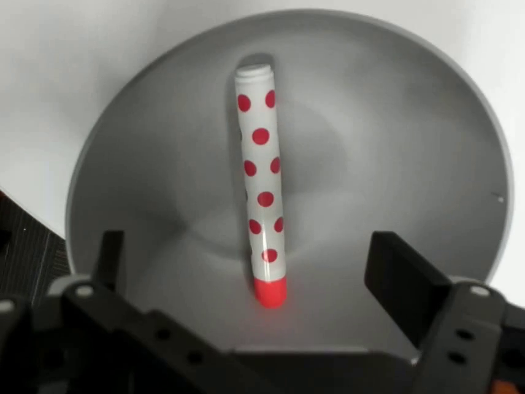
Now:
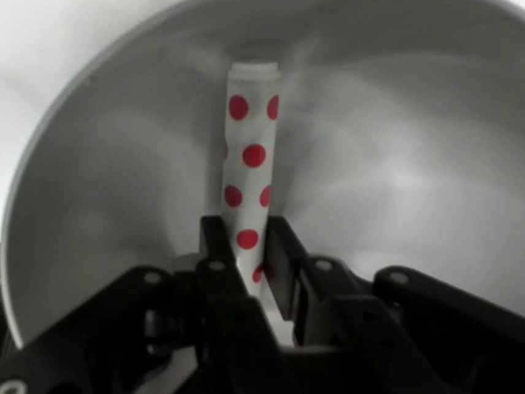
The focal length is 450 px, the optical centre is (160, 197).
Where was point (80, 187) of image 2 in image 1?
[117, 167]
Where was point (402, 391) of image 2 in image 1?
on the gripper
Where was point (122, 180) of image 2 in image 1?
[143, 161]
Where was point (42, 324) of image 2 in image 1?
[94, 269]
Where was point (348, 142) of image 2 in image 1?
[311, 128]
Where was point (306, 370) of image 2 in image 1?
on the gripper
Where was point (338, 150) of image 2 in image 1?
[303, 133]
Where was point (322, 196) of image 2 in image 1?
[292, 170]
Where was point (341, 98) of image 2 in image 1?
[304, 94]
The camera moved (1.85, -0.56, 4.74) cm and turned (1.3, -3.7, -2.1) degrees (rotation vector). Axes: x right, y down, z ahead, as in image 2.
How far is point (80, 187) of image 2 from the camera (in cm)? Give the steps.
In image 1: (117, 167)
Lens distortion: small
Corrected for the turn = (117, 167) rotated by (-1.3, 3.7, 2.1) degrees = (147, 176)
Parallax in x = 147 - 80 = 67 px
Pixels from centre = 147 - 160 = -13 px
Depth = (focal length * move right - pixels from centre * move ahead) / parallax = (450 * 1.85 - (-13) * 4.74) / 67 = (832.5 - (-61.62)) / 67 = 894.12 / 67 = 13.3 cm
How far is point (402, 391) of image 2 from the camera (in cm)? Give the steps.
In image 1: it moves with the camera, so can't triangulate
Depth by eye ≈ 7.3 cm
